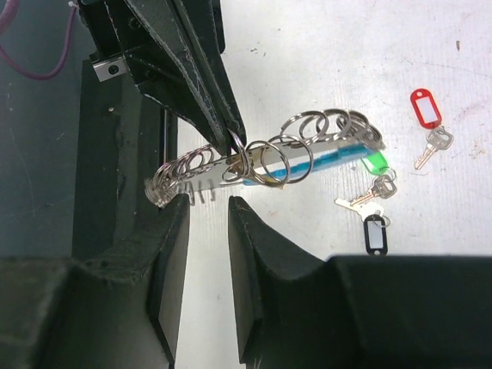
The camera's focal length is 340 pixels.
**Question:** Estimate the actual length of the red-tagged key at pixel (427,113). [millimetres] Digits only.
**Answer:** 48

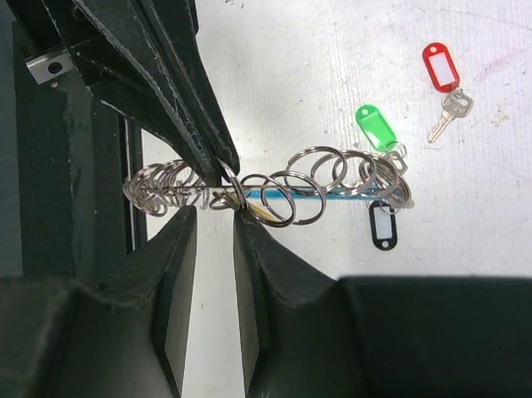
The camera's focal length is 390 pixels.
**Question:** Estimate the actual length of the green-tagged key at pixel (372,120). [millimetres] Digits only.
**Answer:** 49

